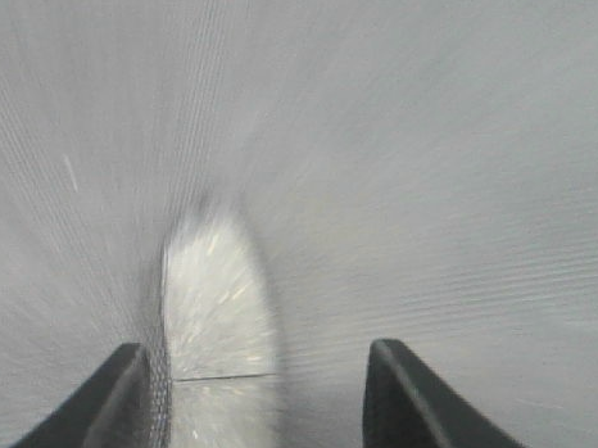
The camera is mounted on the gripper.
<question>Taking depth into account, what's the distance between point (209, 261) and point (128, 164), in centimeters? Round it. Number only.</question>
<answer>4</answer>
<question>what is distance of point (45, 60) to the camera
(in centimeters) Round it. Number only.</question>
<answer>21</answer>
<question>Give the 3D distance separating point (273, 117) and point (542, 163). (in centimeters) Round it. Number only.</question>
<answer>10</answer>
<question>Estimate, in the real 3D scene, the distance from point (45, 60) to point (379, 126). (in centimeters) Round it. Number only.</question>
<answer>12</answer>
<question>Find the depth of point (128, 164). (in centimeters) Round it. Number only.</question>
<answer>21</answer>
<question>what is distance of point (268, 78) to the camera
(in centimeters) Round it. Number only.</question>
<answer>22</answer>
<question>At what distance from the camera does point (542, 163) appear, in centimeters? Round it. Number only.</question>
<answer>24</answer>
